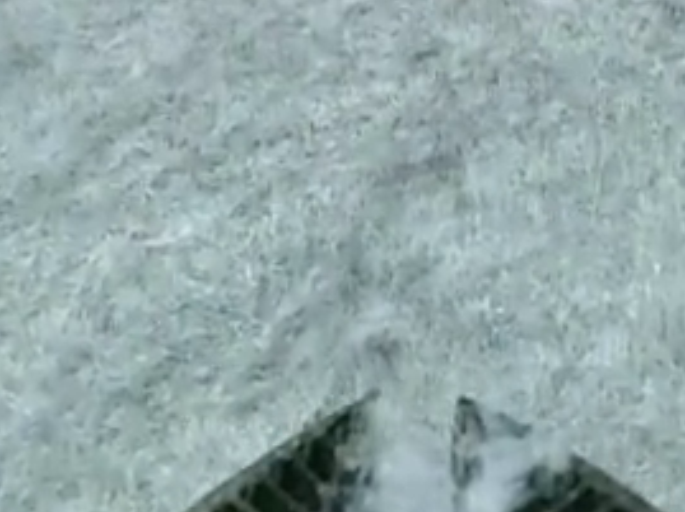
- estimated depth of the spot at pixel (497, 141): 21.4 cm.
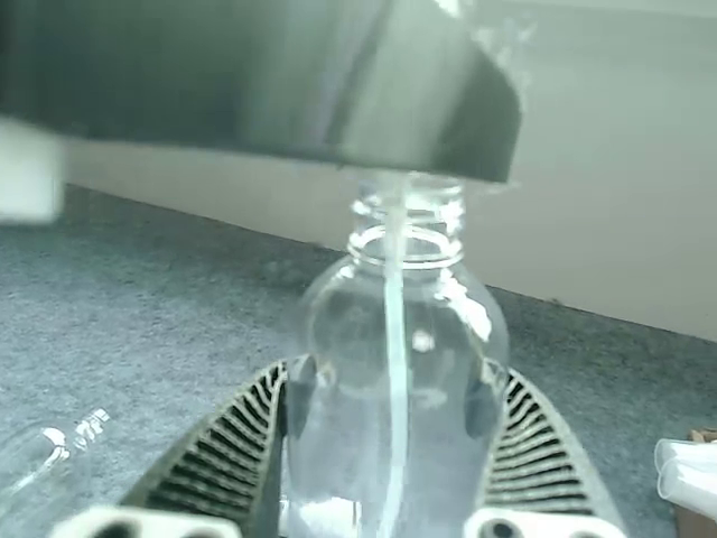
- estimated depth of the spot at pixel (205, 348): 36.7 cm.
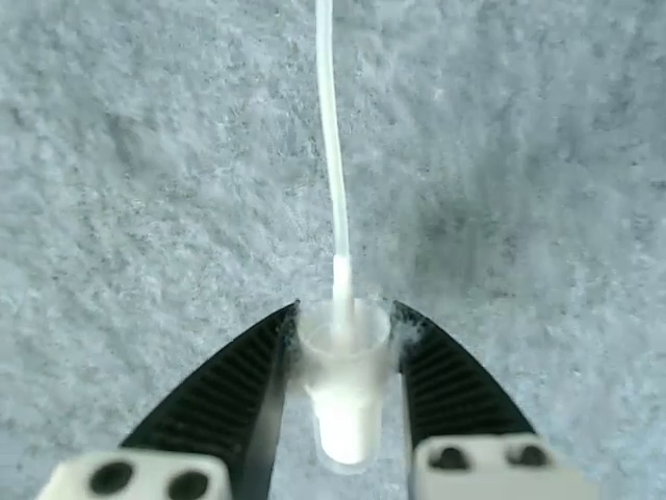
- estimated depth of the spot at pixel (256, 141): 13.5 cm.
